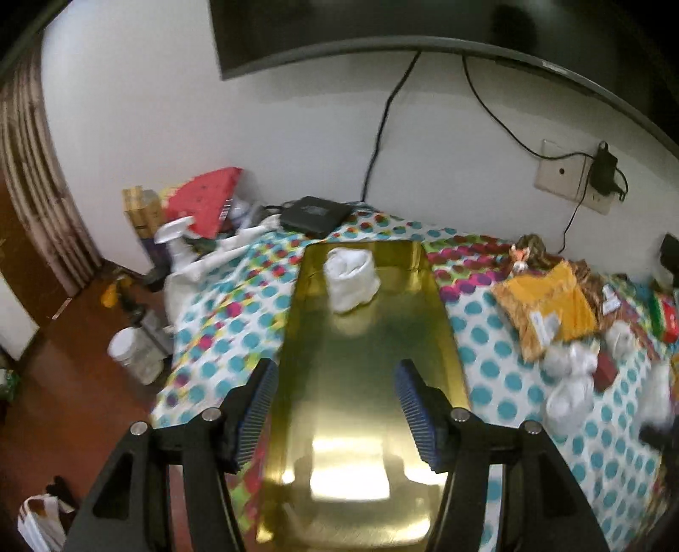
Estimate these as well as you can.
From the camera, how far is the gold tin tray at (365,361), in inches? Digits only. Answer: 10.3
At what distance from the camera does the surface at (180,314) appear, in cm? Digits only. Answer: 36.9
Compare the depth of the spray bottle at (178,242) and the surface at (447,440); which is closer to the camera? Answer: surface at (447,440)
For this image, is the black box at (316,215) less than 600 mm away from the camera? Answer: Yes.
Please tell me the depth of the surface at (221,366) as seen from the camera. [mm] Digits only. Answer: 276
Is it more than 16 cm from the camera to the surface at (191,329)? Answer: Yes.
